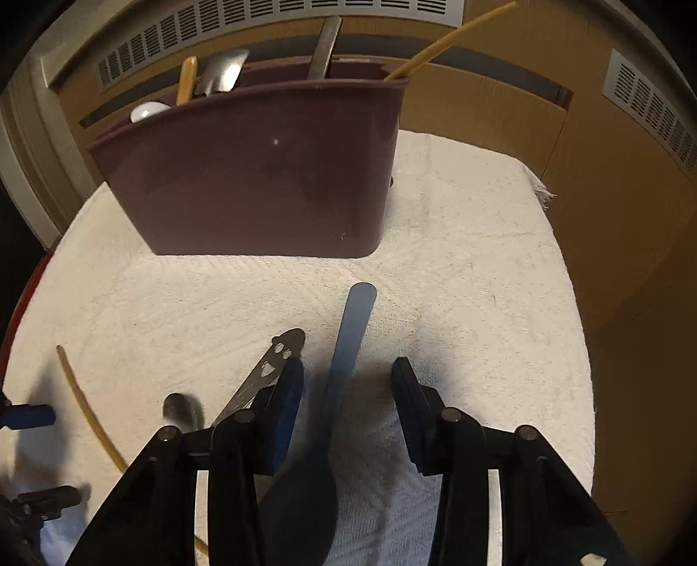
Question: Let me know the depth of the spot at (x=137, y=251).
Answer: 17.2 centimeters.

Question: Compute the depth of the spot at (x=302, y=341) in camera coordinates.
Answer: 13.4 centimeters.

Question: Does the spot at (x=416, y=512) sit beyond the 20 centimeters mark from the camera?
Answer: Nope.

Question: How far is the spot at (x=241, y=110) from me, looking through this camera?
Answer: 8.5 centimeters.

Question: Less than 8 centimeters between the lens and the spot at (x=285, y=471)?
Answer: Nope.

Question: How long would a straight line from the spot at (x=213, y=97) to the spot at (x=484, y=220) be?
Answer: 19.6 centimeters.

